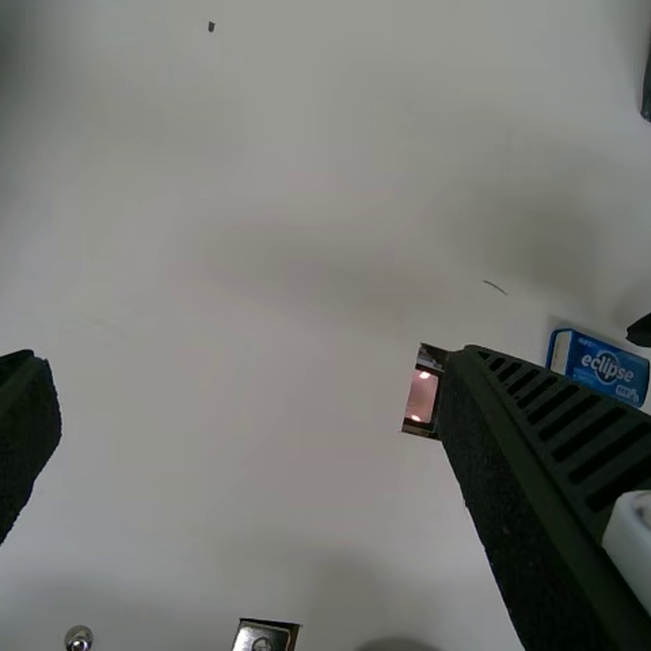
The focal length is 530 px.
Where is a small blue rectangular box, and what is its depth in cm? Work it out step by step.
Position in the image: (613, 372)
Endpoints: (550, 345), (647, 385)
Apparent size = √((647 − 550)² + (385 − 345)²) = 105 px
Real size ≈ 7.9 cm
Depth = focal length × real size / apparent size = 530 × 7.9 / 105 = 39.9 cm
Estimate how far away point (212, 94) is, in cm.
31.8
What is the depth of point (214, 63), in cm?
32.1
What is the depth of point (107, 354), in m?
0.286
